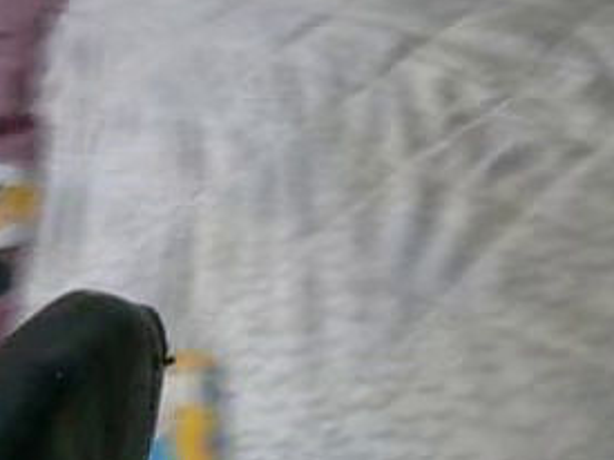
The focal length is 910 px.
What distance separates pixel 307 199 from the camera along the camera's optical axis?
576 millimetres

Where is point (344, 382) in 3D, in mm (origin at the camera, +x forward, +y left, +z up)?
(445, -19, -75)

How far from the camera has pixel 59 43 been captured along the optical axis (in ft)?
2.626

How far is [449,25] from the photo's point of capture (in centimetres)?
75.7

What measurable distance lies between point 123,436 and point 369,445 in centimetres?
33.4

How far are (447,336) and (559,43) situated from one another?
34.8cm

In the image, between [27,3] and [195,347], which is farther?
[27,3]

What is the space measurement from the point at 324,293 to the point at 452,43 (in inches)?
12.40

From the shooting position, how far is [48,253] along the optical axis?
1.840 ft

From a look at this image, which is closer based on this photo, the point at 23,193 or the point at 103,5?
the point at 23,193

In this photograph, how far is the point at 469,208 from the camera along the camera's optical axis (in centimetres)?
55.0

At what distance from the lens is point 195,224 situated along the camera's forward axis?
569 mm

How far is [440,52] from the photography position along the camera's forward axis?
0.721 m

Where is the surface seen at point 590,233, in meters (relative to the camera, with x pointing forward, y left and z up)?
(0.516, -0.164, -0.002)

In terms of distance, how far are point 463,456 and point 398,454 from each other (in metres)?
0.029

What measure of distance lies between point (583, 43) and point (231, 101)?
280mm

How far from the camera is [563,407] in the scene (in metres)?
0.415

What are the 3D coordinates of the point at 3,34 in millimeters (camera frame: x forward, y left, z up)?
(779, 246, 158)

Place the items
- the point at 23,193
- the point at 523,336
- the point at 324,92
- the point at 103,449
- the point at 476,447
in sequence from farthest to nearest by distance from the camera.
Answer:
the point at 324,92 > the point at 23,193 > the point at 523,336 > the point at 476,447 > the point at 103,449

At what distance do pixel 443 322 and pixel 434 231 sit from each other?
3.13 inches

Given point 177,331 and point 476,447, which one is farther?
point 177,331

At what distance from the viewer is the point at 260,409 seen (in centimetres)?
43.9

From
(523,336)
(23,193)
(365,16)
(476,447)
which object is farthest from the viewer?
(365,16)
